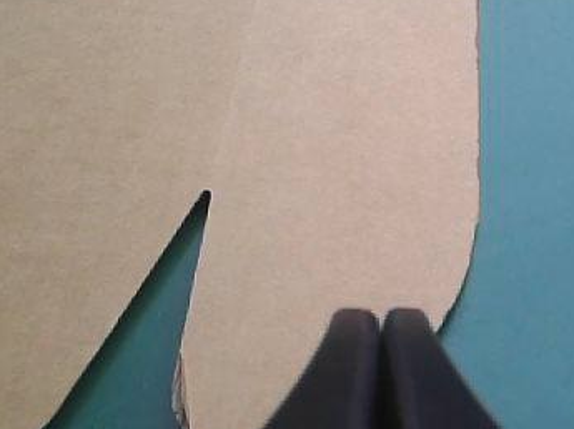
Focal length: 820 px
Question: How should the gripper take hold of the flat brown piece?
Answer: Gently, by its edge.

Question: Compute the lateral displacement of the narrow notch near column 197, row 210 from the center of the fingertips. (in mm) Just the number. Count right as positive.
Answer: -64

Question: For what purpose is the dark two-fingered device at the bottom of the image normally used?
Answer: It is normally used to grasp and hold objects.

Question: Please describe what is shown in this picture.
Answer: The picture shows a flat piece of brown cardboard with a tapering notch and a curved corner lying on a blue-green surface, with two dark gripper fingers at the bottom.

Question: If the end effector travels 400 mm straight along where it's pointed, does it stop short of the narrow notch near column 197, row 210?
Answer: no

